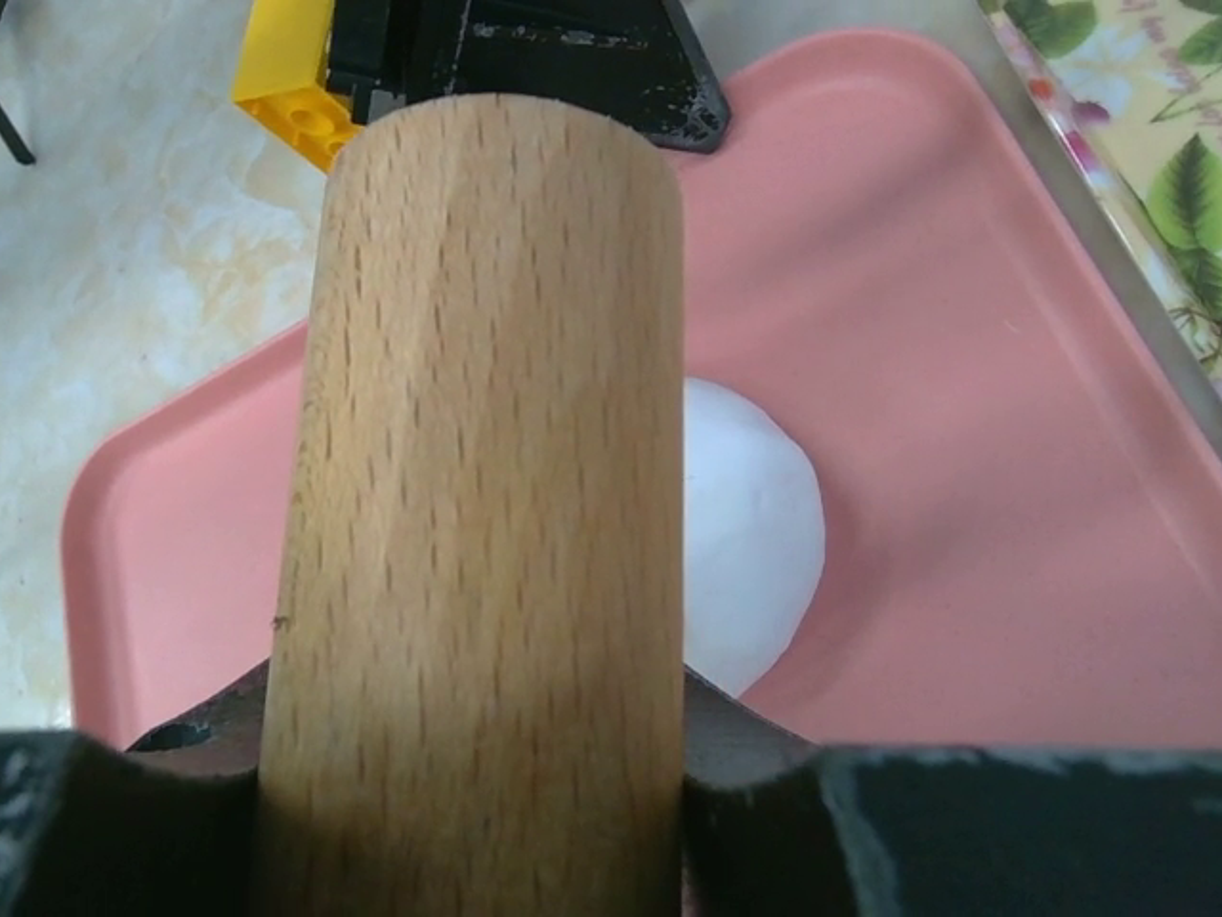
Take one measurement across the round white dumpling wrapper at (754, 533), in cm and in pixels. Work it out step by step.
Actual size ≈ 5.8 cm
Opposite edges: (754, 405), (754, 681)
Apparent size = 681 − 405 = 276 px
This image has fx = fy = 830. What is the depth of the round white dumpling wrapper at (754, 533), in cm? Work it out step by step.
Depth = focal length × actual size ÷ apparent size = 830 × 5.8 ÷ 276 = 17.4 cm
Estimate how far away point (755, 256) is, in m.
0.211
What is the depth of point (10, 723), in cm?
30.2
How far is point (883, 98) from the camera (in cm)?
20.4
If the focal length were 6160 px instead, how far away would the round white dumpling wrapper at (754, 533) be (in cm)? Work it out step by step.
Depth = focal length × actual size ÷ apparent size = 6160 × 5.8 ÷ 276 = 129.4 cm
